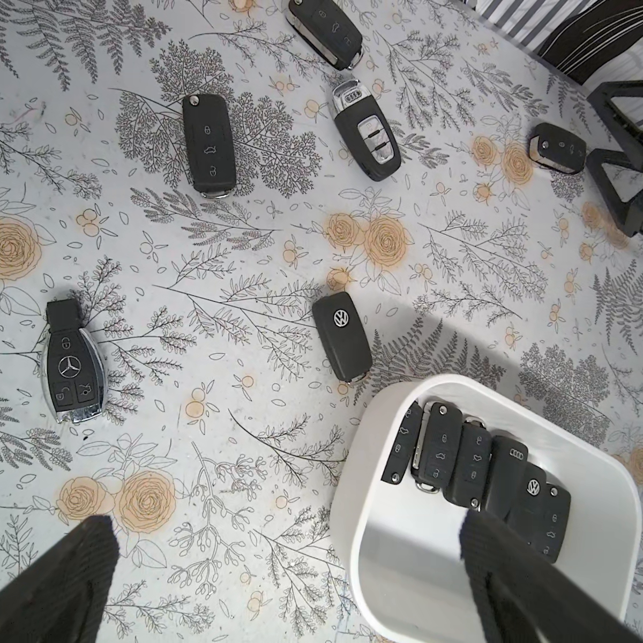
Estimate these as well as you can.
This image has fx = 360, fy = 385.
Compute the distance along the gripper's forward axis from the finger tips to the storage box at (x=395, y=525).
0.134 meters
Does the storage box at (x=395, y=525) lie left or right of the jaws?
Right
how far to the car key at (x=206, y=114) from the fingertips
0.257 meters
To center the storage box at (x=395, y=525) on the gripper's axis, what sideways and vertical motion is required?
0.094 meters right, 0.186 meters down
